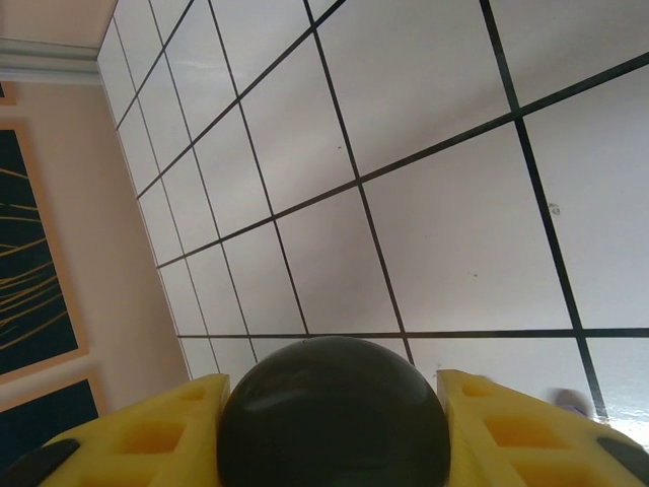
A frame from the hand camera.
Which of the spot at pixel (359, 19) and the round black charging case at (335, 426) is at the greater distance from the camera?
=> the spot at pixel (359, 19)
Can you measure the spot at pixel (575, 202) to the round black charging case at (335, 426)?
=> about 14.5 centimeters
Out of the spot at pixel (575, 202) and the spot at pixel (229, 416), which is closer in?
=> the spot at pixel (229, 416)
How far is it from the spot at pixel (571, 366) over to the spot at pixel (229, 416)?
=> about 16.6 centimeters
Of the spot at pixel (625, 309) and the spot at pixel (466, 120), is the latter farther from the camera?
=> yes
